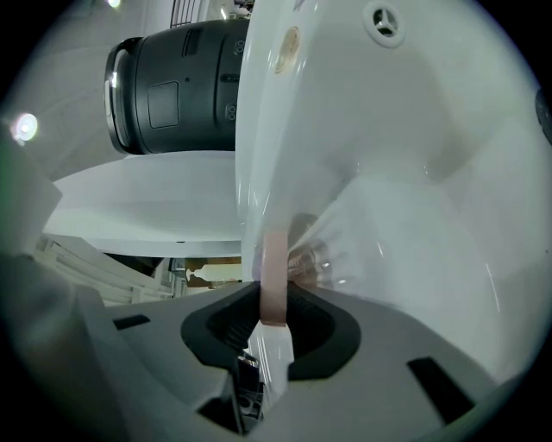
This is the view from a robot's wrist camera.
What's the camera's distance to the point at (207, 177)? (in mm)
Around 314 mm.

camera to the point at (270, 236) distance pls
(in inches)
Around 4.5 in.

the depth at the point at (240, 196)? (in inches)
Around 10.0 in.

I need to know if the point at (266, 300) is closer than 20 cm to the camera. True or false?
True.

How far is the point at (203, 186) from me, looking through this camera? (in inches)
Around 11.6 in.

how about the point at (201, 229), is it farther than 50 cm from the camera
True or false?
False.

